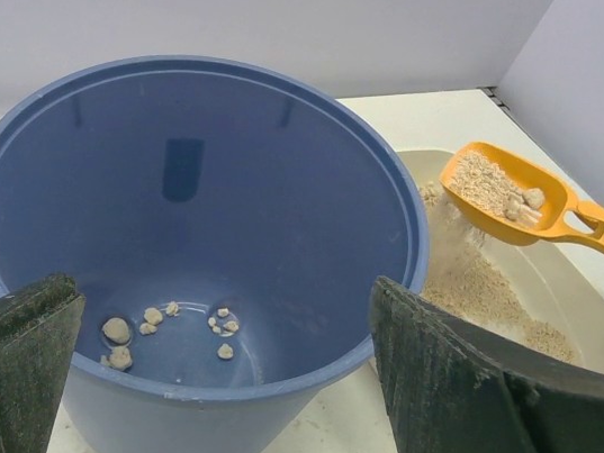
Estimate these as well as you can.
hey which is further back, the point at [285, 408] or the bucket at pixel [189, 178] The bucket at pixel [189, 178]
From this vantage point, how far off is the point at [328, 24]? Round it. 76 centimetres
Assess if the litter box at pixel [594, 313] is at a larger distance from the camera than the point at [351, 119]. Yep
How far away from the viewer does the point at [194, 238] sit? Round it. 45 centimetres
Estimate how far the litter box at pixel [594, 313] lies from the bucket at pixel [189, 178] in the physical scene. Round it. 47 centimetres
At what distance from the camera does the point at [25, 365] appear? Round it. 10 centimetres
